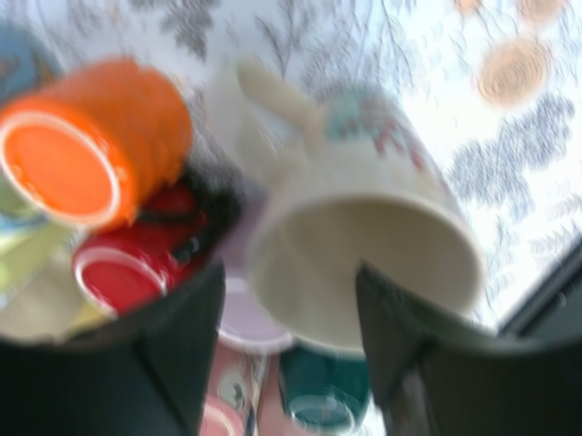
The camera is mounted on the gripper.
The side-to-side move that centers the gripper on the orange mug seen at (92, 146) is 10.2 centimetres to the left.
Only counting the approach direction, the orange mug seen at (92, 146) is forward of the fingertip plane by 6.5 centimetres.
